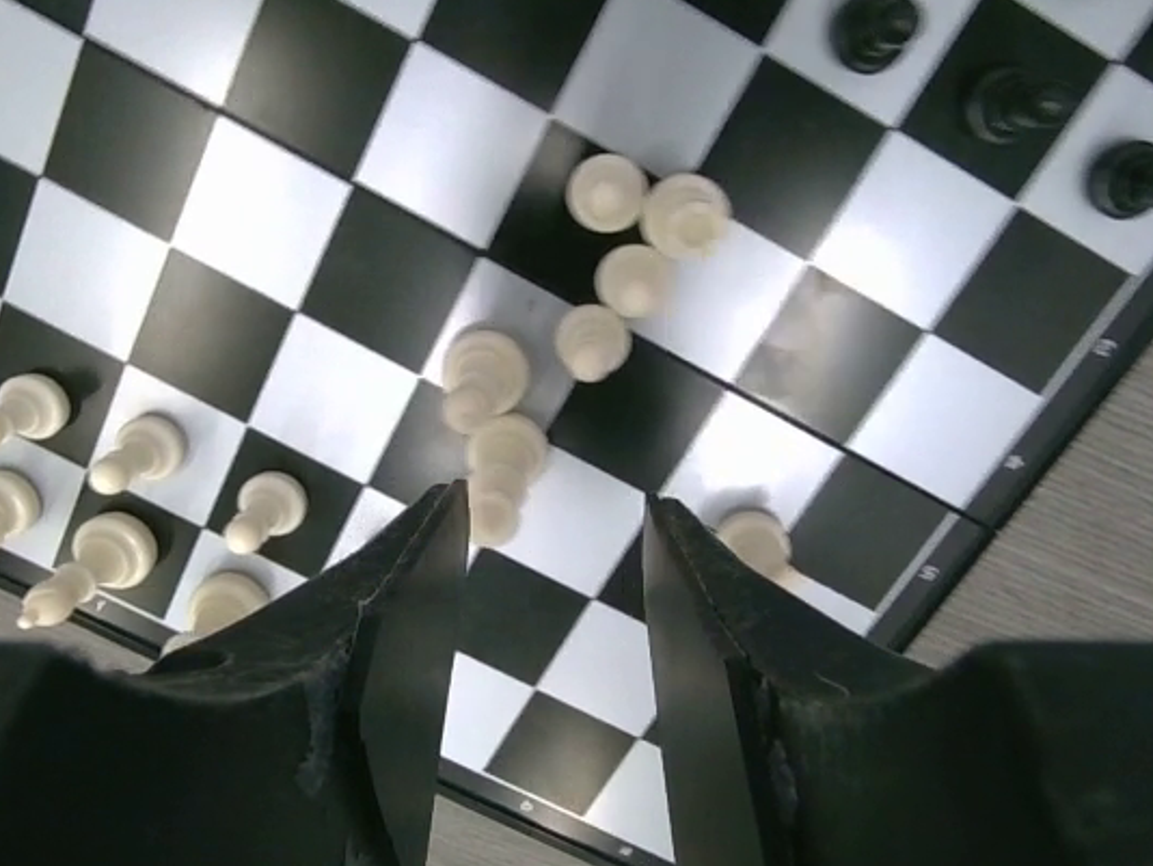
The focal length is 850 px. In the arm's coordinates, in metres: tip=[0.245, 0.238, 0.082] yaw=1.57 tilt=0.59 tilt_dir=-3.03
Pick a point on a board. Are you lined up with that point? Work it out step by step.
Board: at (221, 152)
Going straight down, the gripper lands at: (571, 428)
Error right in the picture ≈ -0.076 m
Error up in the picture ≈ 0.061 m
Picture right, in the arm's axes = (cos(yaw), sin(yaw)) = (cos(1.57), sin(1.57)) = (0.001, 1.000)
Picture up, in the arm's axes = (-sin(yaw), cos(yaw)) = (-1.000, 0.001)
Move = error right × picture right + error up × picture up = -0.076 × (0.001, 1.000) + 0.061 × (-1.000, 0.001) = (-0.061, -0.076) m
Target = tip + move = (0.245, 0.238) + (-0.061, -0.076) = (0.184, 0.162) m
Distance to move = √((-0.061)² + (-0.076)²) = 0.097 m
Lined up (within 0.02 m)? 0.097 ≥ 0.02, so no
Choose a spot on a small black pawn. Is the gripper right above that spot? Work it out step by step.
Small black pawn: at (877, 22)
Going straight down, the gripper lands at: (571, 428)
Error right in the picture ≈ 0.056 m
Error up in the picture ≈ 0.084 m
Picture right, in the arm's axes = (cos(yaw), sin(yaw)) = (cos(1.57), sin(1.57)) = (0.001, 1.000)
Picture up, in the arm's axes = (-sin(yaw), cos(yaw)) = (-1.000, 0.001)
Move = error right × picture right + error up × picture up = 0.056 × (0.001, 1.000) + 0.084 × (-1.000, 0.001) = (-0.084, 0.056) m
Target = tip + move = (0.245, 0.238) + (-0.084, 0.056) = (0.161, 0.294) m
Distance to move = √((-0.084)² + 0.056²) = 0.101 m
Lined up (within 0.02 m)? 0.101 ≥ 0.02, so no
